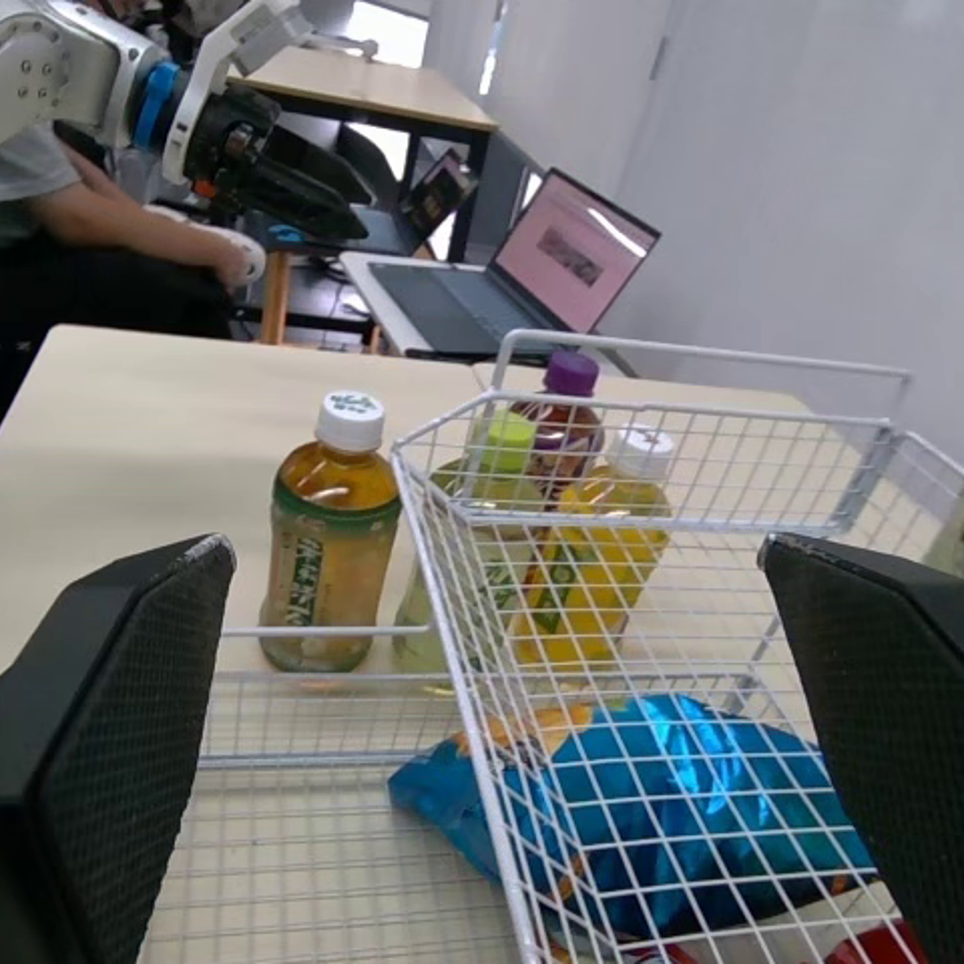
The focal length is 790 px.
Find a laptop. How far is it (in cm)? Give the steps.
Pixel: (575, 250)
Edges: (419, 332), (633, 217)
Apparent size = sqrt((633 - 419)^2 + (332 - 217)^2) = 243 px
Actual size ≈ 33.9 cm
Distance = focal length * actual size / apparent size = 790 * 33.9 / 243 = 110.2 cm
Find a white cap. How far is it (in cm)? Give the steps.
Pixel: (352, 416)
Edges: (319, 417), (383, 424)
Apparent size = sqrt((383 - 319)^2 + (424 - 417)^2) = 64 px
Actual size ≈ 2.8 cm
Distance = focal length * actual size / apparent size = 790 * 2.8 / 64 = 34.6 cm
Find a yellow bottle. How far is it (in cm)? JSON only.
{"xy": [585, 587], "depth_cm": 37.9}
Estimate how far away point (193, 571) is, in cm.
8.6
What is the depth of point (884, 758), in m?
0.077
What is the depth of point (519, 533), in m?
0.362
